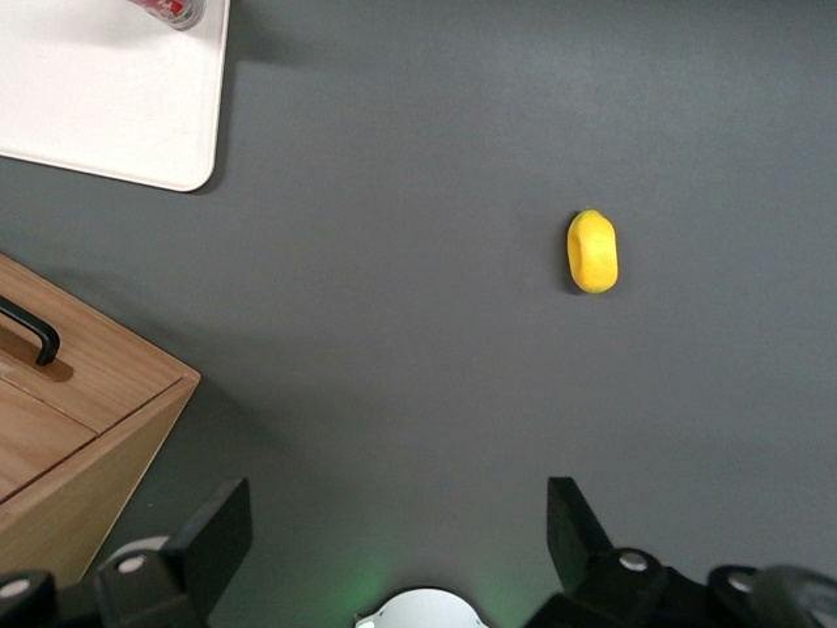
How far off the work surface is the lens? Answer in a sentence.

The camera is at 54 centimetres.

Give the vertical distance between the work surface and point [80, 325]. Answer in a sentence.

Its height is 4 centimetres.

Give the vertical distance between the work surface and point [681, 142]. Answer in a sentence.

It's 0 centimetres up.

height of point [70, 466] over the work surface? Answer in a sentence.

It's 20 centimetres up.

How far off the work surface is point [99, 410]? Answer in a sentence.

It's 13 centimetres up.

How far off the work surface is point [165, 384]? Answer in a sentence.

It's 5 centimetres up.

